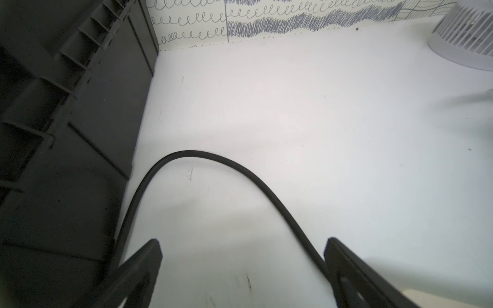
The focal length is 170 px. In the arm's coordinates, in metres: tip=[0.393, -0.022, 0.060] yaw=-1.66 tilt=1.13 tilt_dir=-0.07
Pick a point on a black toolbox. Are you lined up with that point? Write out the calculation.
Black toolbox: at (67, 133)
Where the gripper would land if it went straight down: (246, 262)
Gap right in the image ≈ -0.110 m
Gap up in the image ≈ 0.056 m
Image right, in the arm's axes = (cos(yaw), sin(yaw)) = (cos(-1.66), sin(-1.66)) = (-0.089, -0.996)
Image up, in the arm's axes = (-sin(yaw), cos(yaw)) = (0.996, -0.089)
Move = gap right · image right + gap up · image up = -0.110 · (-0.089, -0.996) + 0.056 · (0.996, -0.089) = (0.066, 0.105) m
Goal = tip + move = (0.393, -0.022) + (0.066, 0.105) = (0.459, 0.083) m
Distance to move = √(0.066² + 0.105²) = 0.124 m
Lined up (within 0.02 m)? 0.124 ≥ 0.02, so no
